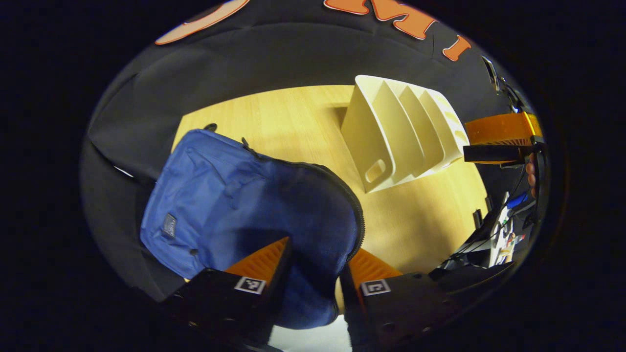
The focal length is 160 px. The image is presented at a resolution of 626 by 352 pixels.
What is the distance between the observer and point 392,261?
28.5 centimetres

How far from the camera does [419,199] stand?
344 millimetres

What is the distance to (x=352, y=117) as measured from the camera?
11.52 inches

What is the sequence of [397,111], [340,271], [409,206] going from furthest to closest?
[409,206], [397,111], [340,271]

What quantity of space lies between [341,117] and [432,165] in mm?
278

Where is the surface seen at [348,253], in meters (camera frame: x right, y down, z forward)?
(0.030, 0.069, 0.111)

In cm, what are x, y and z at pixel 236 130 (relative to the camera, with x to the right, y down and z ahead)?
(-20.0, -14.4, 36.7)

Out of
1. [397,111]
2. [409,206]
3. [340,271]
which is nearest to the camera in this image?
[340,271]

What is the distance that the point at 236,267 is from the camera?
3.23 inches

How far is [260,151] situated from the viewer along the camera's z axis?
34.8 cm

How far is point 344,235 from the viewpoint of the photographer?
0.396 ft

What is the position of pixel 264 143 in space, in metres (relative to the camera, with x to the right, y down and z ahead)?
(-0.113, -0.093, 0.355)

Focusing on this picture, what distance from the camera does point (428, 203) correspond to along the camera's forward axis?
34.2cm

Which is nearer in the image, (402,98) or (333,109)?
(402,98)

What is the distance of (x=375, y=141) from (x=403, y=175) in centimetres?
11.2

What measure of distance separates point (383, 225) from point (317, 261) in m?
0.26

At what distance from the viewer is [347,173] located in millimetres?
344

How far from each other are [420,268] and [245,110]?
2.320 ft

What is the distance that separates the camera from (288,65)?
1.163 ft

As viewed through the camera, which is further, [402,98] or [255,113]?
[255,113]

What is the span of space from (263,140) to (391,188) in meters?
0.34

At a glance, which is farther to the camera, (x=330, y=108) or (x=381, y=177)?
(x=330, y=108)

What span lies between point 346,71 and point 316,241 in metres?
0.58
